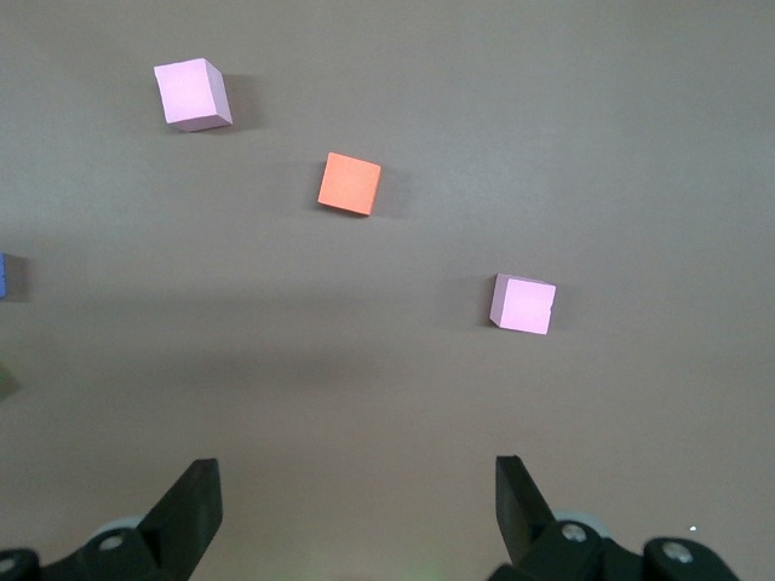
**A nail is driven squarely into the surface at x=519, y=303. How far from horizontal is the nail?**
about 89 degrees

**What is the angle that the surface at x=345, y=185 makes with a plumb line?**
about 90 degrees

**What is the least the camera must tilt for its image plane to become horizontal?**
about 8 degrees

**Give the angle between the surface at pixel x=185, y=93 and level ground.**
about 2 degrees

